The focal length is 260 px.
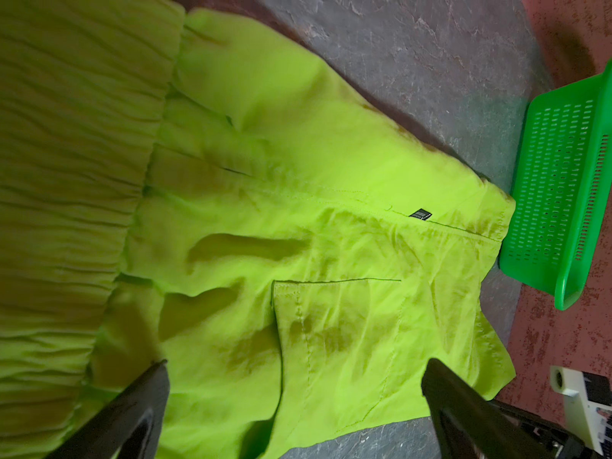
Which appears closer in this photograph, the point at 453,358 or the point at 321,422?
the point at 321,422

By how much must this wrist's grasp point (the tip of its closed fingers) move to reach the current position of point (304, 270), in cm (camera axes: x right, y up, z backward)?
(0.3, 2.5, -7.7)

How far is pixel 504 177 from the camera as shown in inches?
18.30

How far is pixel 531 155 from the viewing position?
0.462 meters

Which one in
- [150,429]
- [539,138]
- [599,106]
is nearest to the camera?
[150,429]

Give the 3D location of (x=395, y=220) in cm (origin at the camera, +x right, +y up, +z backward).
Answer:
(8.2, 0.8, -24.1)

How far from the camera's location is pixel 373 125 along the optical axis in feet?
0.606

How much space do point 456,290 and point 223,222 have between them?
0.297 meters

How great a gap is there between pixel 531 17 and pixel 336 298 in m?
0.550

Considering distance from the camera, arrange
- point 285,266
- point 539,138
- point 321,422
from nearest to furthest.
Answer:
point 285,266 < point 321,422 < point 539,138

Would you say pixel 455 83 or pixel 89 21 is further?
pixel 455 83

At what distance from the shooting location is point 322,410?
0.186m

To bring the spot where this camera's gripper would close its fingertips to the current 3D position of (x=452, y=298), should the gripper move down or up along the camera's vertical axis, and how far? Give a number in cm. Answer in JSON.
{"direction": "down", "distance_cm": 2.6}

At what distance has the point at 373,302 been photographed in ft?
0.708

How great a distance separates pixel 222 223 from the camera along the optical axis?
0.141 m

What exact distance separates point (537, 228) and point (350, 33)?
45.5 cm

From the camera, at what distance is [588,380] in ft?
1.137

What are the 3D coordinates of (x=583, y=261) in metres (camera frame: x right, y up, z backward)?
(0.585, -0.064, -0.570)

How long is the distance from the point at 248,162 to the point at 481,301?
51.7 cm

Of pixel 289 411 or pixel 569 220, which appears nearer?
pixel 289 411

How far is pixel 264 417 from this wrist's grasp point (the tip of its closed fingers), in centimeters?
8.9

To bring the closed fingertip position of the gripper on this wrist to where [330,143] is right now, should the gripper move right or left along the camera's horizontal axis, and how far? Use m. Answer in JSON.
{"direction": "right", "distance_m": 0.020}

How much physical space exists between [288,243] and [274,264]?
0.017 metres

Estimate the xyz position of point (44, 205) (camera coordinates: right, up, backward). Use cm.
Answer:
(-10.7, 0.9, -10.1)

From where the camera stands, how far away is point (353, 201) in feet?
0.658

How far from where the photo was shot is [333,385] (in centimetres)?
18.8

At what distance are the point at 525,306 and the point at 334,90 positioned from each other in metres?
0.818
